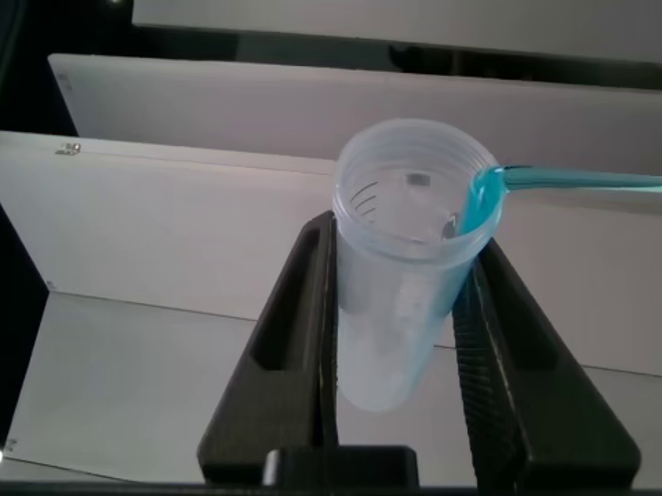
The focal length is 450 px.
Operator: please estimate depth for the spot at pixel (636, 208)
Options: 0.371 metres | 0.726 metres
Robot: 0.726 metres
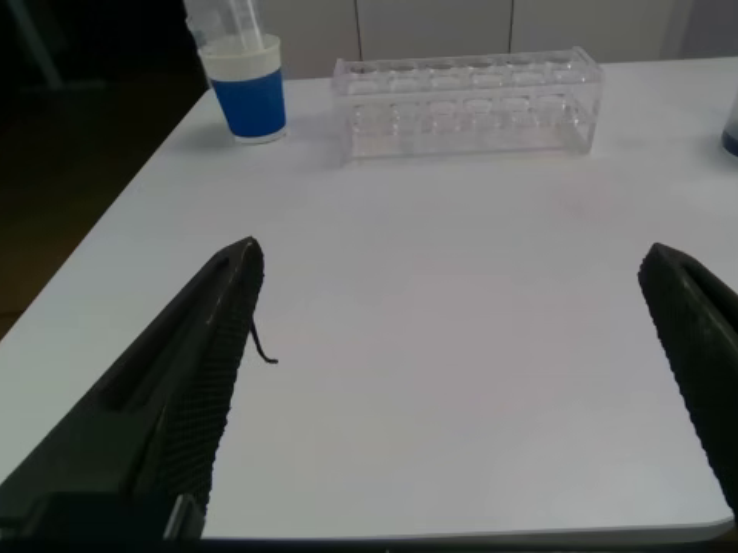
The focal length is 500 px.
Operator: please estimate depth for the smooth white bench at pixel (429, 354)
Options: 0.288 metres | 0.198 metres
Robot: 0.288 metres
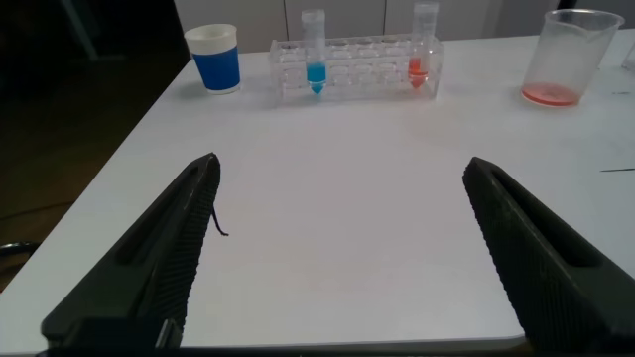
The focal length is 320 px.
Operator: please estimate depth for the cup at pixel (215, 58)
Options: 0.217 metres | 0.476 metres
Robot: 0.476 metres
